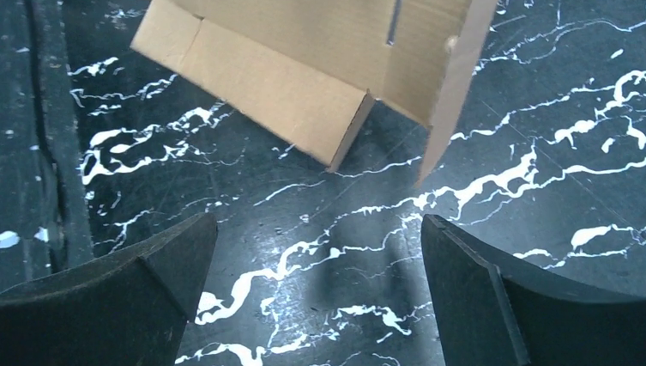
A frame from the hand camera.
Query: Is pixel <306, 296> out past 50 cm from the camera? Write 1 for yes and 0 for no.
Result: 0
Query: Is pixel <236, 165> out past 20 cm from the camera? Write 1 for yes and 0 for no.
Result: 1
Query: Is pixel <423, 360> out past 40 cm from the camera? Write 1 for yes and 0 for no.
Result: 0
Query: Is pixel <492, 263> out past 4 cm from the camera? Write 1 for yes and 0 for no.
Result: 1
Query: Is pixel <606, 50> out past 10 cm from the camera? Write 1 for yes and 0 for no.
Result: 1
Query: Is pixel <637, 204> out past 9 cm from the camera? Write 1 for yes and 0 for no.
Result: 1
